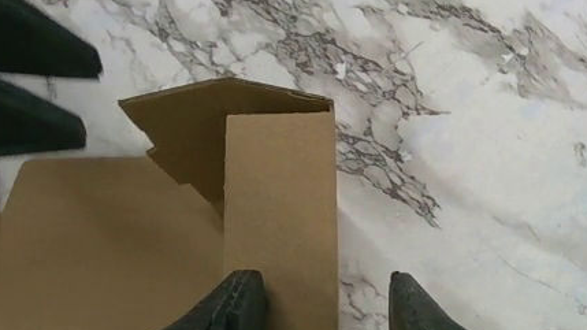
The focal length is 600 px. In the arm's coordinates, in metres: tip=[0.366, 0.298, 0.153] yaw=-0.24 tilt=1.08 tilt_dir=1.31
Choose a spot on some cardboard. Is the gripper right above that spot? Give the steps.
Cardboard: at (66, 274)
Where the gripper would land: (325, 285)
Error right in the image: about -0.125 m
Error up in the image: about 0.018 m
Image right, in the arm's axes = (cos(yaw), sin(yaw)) = (cos(-0.24), sin(-0.24)) = (0.971, -0.238)
Image up, in the arm's axes = (-sin(yaw), cos(yaw)) = (0.238, 0.971)
Move = error right * image right + error up * image up = -0.125 * (0.971, -0.238) + 0.018 * (0.238, 0.971) = (-0.117, 0.047) m
New position = tip + move = (0.366, 0.298) + (-0.117, 0.047) = (0.249, 0.345) m
Distance to move = sqrt((-0.117)^2 + 0.047^2) = 0.126 m
Lined up (within 0.02 m)? 0.126 >= 0.02, so no
